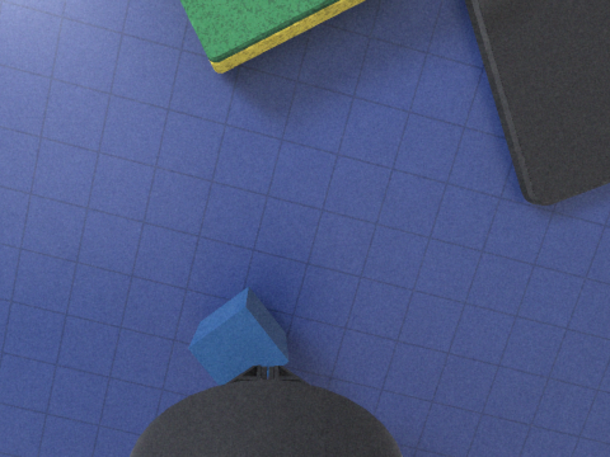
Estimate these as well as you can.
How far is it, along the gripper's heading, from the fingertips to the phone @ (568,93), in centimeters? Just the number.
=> 6
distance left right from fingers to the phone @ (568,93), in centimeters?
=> right: 14
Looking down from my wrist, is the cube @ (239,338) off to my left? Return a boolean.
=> True
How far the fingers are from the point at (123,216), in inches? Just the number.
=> 4
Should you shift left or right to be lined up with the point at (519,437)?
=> right
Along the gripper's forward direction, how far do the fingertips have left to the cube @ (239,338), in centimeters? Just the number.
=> 1
